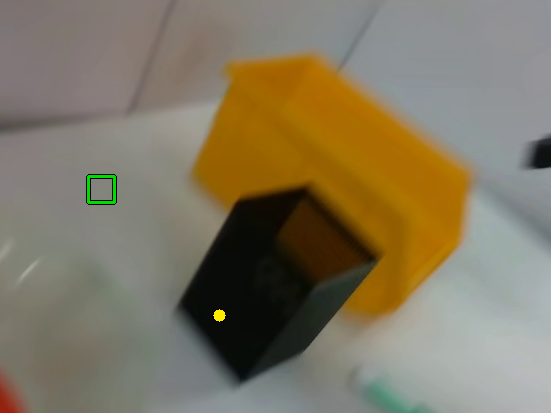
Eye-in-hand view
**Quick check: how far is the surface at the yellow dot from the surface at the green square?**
Approximately 14.8 cm.

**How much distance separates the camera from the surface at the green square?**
Roughly 47.0 cm.

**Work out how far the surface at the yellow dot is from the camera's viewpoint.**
Its depth is about 39.4 cm.

